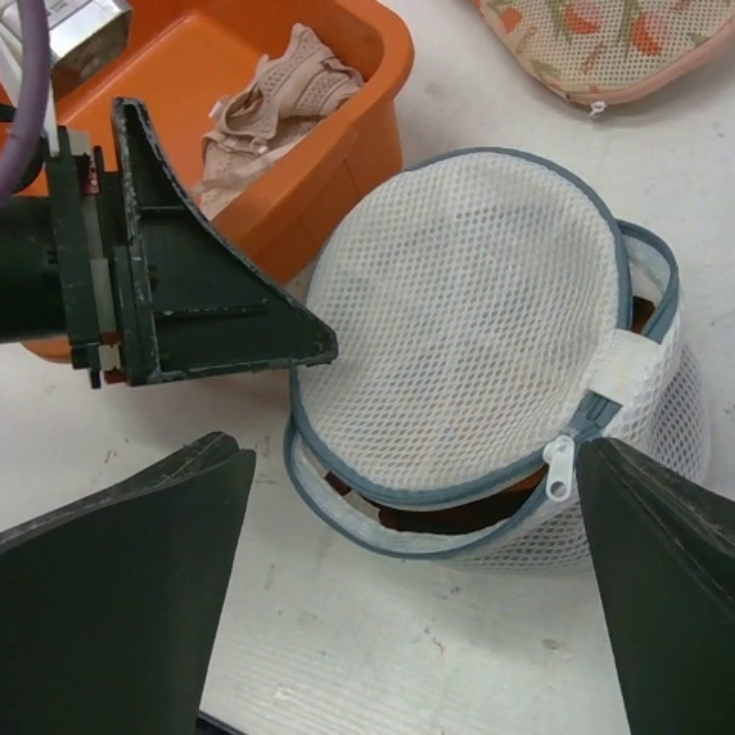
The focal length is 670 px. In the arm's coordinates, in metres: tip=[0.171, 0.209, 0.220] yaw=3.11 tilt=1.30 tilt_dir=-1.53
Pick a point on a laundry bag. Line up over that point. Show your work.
Laundry bag: pixel (493, 297)
Going straight down, the gripper lands at: (491, 532)
Gap right in the picture ~ 0.006 m
Gap up in the picture ~ 0.096 m
Picture right, in the arm's axes = (cos(yaw), sin(yaw)) = (cos(3.11), sin(3.11)) = (-1.000, 0.032)
Picture up, in the arm's axes = (-sin(yaw), cos(yaw)) = (-0.032, -1.000)
Move = gap right * picture right + gap up * picture up = 0.006 * (-1.000, 0.032) + 0.096 * (-0.032, -1.000) = (-0.009, -0.096) m
Goal = tip + move = (0.171, 0.209) + (-0.009, -0.096) = (0.162, 0.113) m
Length of the move = sqrt((-0.009)**2 + (-0.096)**2) = 0.096 m
Lined up before the move (within 0.02 m)? 0.096 >= 0.02, so no
